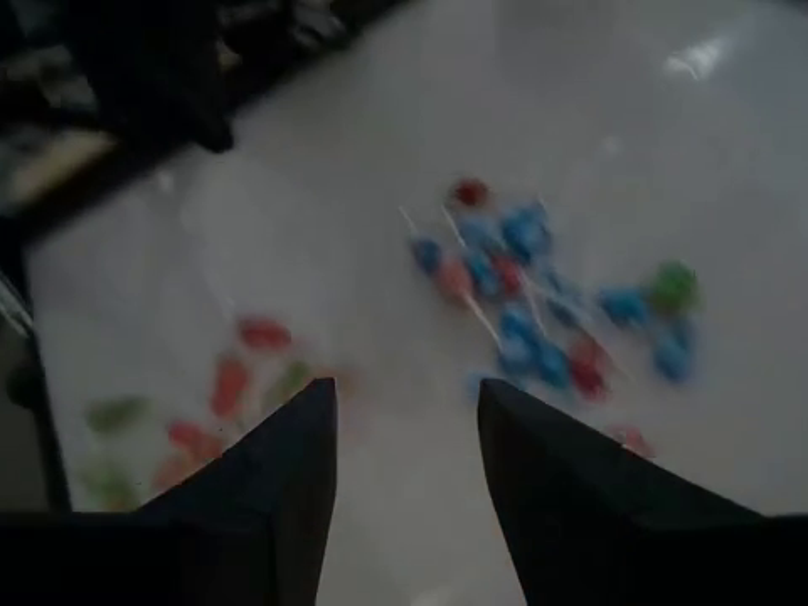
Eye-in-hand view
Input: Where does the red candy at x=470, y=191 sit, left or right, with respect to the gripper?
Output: Horizontally, the red candy at x=470, y=191 is offset from the gripper to the right.
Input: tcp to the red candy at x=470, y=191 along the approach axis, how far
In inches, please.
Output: Measured along the approach axis, the fingertips are short of the red candy at x=470, y=191 by 13.9 inches.
